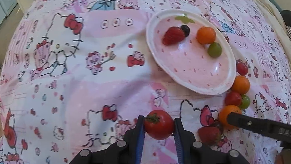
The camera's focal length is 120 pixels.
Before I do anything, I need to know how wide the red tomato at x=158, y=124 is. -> about 28 mm
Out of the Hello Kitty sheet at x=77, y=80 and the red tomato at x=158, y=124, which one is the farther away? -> the Hello Kitty sheet
